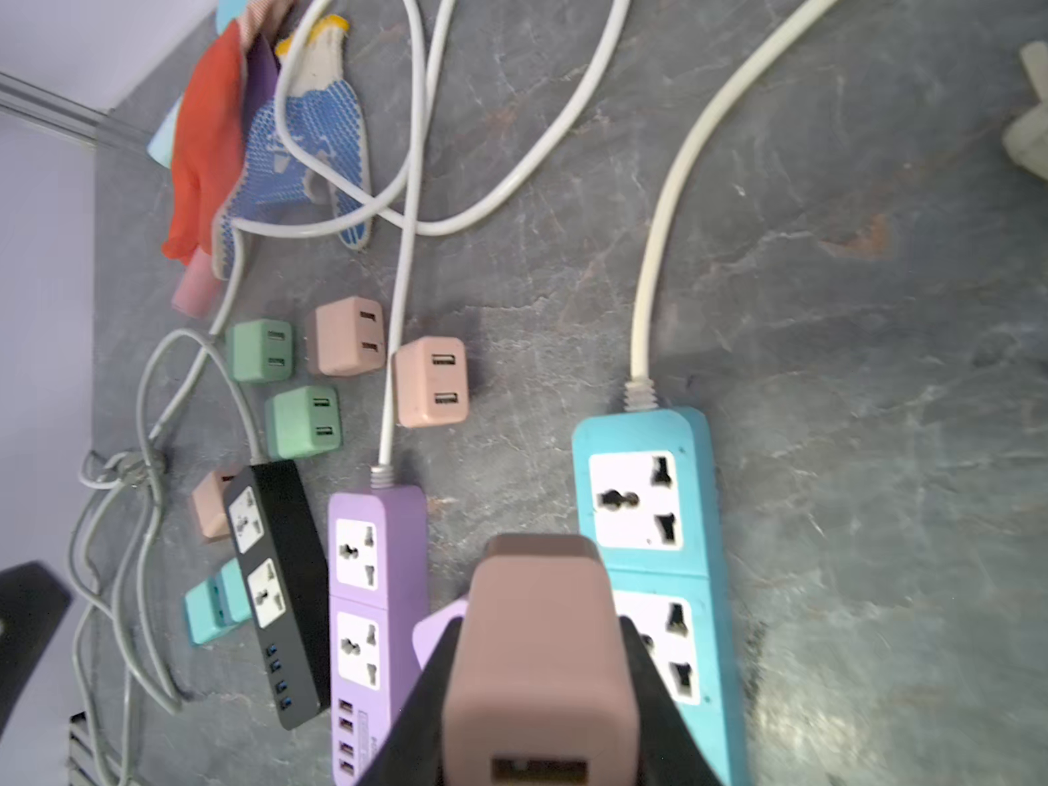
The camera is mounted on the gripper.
To grasp the plug at pixel (433, 403), what opening width is needed? Answer in m. Answer in JSON.

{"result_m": 0.038}

Tell me the distance from the viewpoint to the teal power strip at pixel (643, 455). Answer in m. Answer in JSON.

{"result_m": 0.171}

